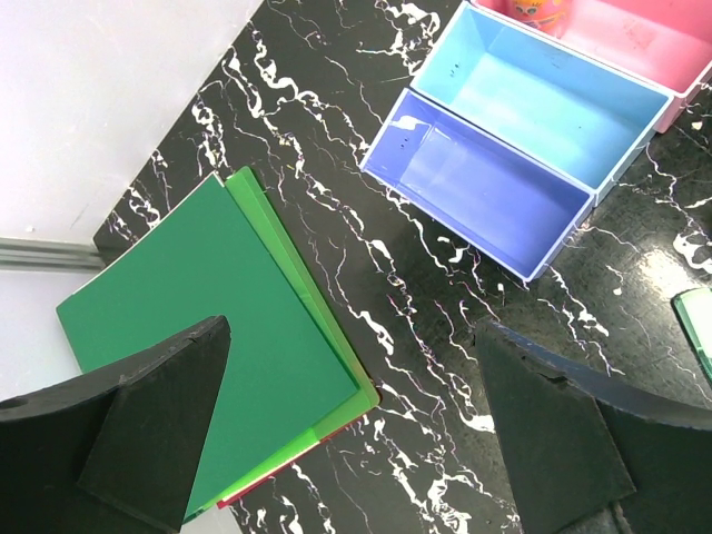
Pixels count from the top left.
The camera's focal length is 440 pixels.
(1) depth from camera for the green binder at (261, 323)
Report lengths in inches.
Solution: around 18.7in
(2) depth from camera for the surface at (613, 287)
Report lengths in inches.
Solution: around 13.6in
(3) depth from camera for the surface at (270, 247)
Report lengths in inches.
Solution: around 19.4in
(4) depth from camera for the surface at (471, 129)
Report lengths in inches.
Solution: around 13.2in
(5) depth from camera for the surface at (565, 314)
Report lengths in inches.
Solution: around 14.1in
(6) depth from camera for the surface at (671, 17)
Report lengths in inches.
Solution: around 12.6in
